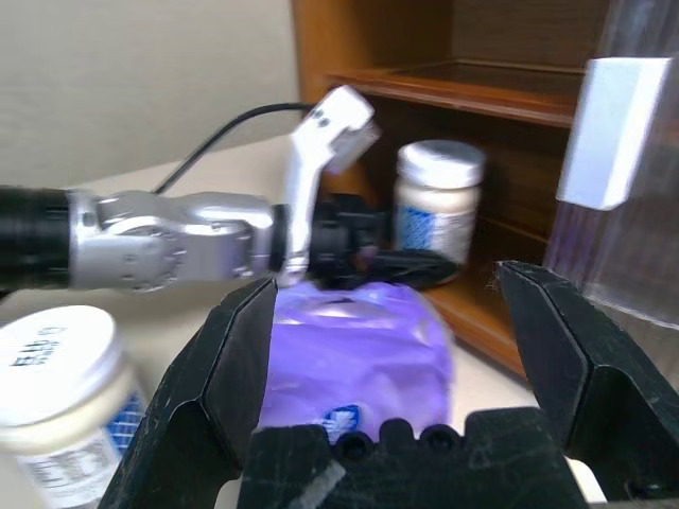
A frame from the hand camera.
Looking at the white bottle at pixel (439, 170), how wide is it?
about 4.9cm

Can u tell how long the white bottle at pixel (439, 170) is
about 6.8cm

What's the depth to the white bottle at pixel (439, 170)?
about 23.5cm

